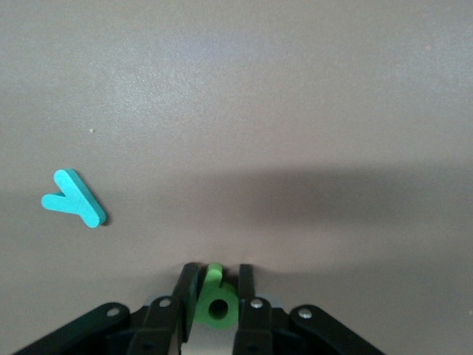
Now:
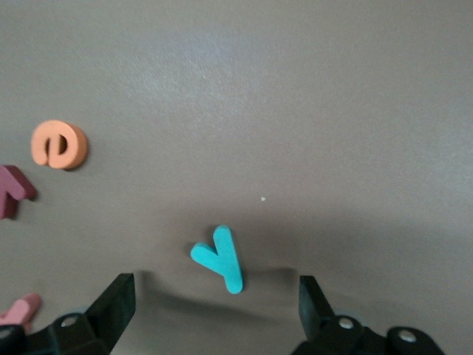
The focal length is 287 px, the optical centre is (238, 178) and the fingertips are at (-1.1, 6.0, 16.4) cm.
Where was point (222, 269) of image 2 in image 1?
[75, 208]
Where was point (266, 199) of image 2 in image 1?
[94, 129]
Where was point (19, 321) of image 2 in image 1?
out of view
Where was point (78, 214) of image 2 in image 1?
out of view
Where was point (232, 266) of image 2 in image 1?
[82, 202]
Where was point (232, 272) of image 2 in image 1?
[85, 208]
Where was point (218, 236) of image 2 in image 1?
[58, 179]
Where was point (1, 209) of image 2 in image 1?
out of view
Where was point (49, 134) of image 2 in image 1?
out of view
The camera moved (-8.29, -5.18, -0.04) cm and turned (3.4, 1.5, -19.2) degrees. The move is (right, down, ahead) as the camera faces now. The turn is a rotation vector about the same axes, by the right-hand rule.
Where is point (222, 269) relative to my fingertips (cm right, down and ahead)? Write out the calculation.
Match in image 1: (75, 208)
Lens distortion: small
Without the rotation = (75, 208) rotated by (-3.4, -1.5, 19.2) degrees = (61, 168)
Disparity in x = 61 − 222 = -161 px
Pixels from centre = 61 − 238 = -177 px
Depth = (focal length × move right − pixels from centre × move ahead) / disparity = (287 × (-8.29) − (-177) × (-0.04)) / (-161) = (-2379.23 − 7.08) / (-161) = -2386.31 / (-161) = 14.8 cm
Right of the camera = (x − centre x) × depth / focal length = (222 − 238) × 14.8 / 287 = -0.8 cm
Down from the camera = (y − centre y) × depth / focal length = (269 − 178) × 14.8 / 287 = 4.7 cm
From the fingertips = (right, down, depth) − fingertips = (-0.8, 4.7, 14.8) − (-1.1, 6.0, 16.4) = (0.3, -1.3, -1.6) cm
Would the fingertips close on that exact spot? maybe
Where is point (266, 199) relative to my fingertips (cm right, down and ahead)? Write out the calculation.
Match in image 1: (94, 129)
Lens distortion: small
Without the rotation = (94, 129) rotated by (-3.4, -1.5, 19.2) degrees = (108, 100)
Disparity in x = 108 − 266 = -158 px
Pixels from centre = 108 − 238 = -130 px
Depth = (focal length × move right − pixels from centre × move ahead) / disparity = (287 × (-8.29) − (-130) × (-0.04)) / (-158) = (-2379.23 − 5.2) / (-158) = -2384.43 / (-158) = 15.1 cm
Right of the camera = (x − centre x) × depth / focal length = (266 − 238) × 15.1 / 287 = 1.5 cm
Down from the camera = (y − centre y) × depth / focal length = (199 − 178) × 15.1 / 287 = 1.1 cm
From the fingertips = (right, down, depth) − fingertips = (1.5, 1.1, 15.1) − (-1.1, 6.0, 16.4) = (2.6, -4.9, -1.3) cm
Would the fingertips close on that exact spot? no
